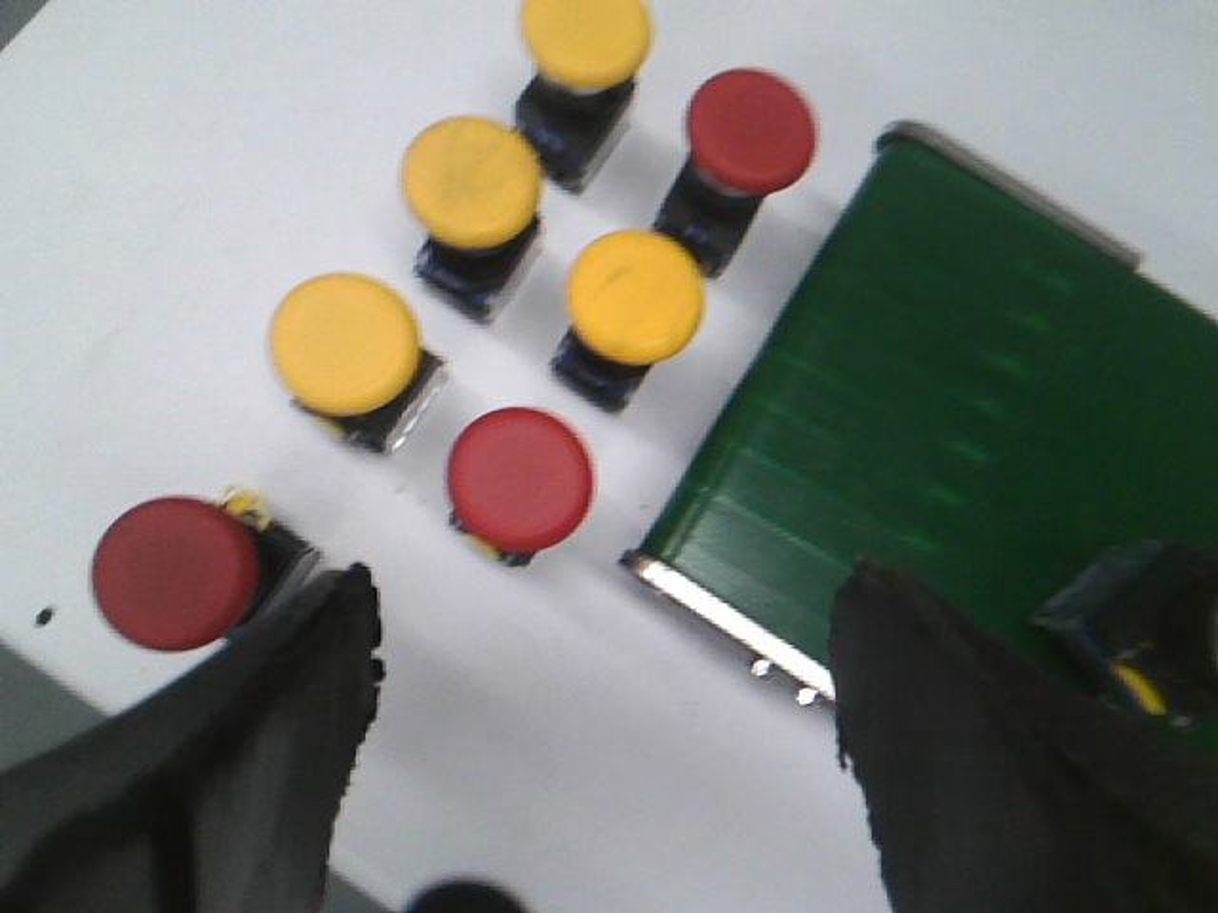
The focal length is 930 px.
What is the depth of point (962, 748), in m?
0.088
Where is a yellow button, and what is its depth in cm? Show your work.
Position in the image: (636, 295)
Opposite edges: (568, 297), (703, 297)
Span in pixels = 703 − 568 = 135 px
Actual span ≈ 3.7 cm
Depth = focal length × actual span / span in pixels = 930 × 3.7 / 135 = 25.5 cm
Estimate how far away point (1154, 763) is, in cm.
7.3
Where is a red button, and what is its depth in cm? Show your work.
Position in the image: (176, 562)
Opposite edges: (175, 497), (175, 649)
Span in pixels = 649 − 497 = 152 px
Actual span ≈ 3.7 cm
Depth = focal length × actual span / span in pixels = 930 × 3.7 / 152 = 22.6 cm
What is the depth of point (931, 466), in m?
0.257
